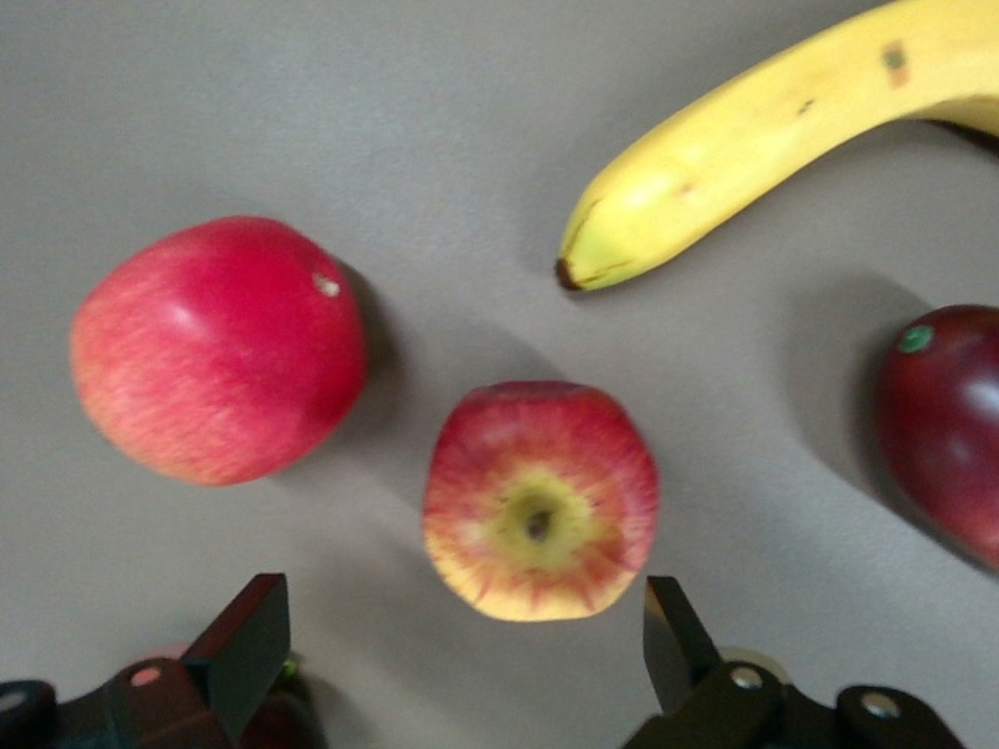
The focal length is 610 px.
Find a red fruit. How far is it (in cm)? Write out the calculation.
Location: (938, 378)
Opposite edges: (936, 311), (936, 523)
Size in the image = 523 - 311 = 212 px
Physical size ≈ 6.3 cm
Distance = focal length * physical size / size in the image = 610 * 6.3 / 212 = 18.1 cm
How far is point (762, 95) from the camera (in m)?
0.17
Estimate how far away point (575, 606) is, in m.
0.16
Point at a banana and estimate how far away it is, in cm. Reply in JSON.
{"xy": [910, 58], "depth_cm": 16.5}
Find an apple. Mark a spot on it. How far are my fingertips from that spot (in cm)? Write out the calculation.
Where the fingertips would meet: at (466, 609), depth ≈ 16.4 cm
Apple: at (542, 482), depth ≈ 15.4 cm
Ahead = object depth - fingertip depth = 15.4 - 16.4 = -1.0 cm
Right of the fingertips ≈ 2.0 cm
Down from the fingertips ≈ -3.6 cm
Total distance = sqrt(ahead^2 + right^2 + down^2) = sqrt((-1.0)^2 + 2.0^2 + (-3.6)^2) = 4.2 cm
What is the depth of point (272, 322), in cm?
15.3
